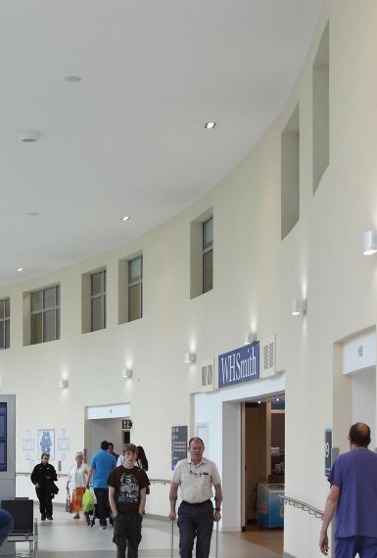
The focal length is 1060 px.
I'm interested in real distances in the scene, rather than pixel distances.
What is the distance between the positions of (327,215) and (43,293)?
1753cm

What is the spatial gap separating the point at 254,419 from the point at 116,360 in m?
5.37

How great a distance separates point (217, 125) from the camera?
558 inches

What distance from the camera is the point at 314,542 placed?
1065 centimetres

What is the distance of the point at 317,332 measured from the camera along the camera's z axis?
34.9ft

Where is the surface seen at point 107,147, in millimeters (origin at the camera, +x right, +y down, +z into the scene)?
(-1156, -1869, 15185)

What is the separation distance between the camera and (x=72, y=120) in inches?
549

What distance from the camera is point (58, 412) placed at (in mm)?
25103

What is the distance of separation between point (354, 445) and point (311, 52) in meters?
5.17

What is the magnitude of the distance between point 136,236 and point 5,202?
4046 millimetres

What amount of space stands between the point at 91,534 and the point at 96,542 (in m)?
1.56

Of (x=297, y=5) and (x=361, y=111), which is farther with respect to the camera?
(x=297, y=5)

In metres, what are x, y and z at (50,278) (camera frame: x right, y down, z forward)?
(-3.39, -0.01, 26.06)

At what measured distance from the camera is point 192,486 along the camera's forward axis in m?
9.84

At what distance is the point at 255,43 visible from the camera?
11.3m

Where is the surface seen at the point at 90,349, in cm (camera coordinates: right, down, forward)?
(-220, 160, 2377)

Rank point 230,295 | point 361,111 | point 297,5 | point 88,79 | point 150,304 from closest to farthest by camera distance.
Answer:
1. point 361,111
2. point 297,5
3. point 88,79
4. point 230,295
5. point 150,304

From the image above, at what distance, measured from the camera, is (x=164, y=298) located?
2020 centimetres

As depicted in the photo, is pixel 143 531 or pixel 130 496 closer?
pixel 130 496

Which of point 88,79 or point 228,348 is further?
point 228,348

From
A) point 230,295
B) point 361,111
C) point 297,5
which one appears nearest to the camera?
point 361,111

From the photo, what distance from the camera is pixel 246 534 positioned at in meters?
16.2

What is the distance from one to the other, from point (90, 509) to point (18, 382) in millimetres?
8693
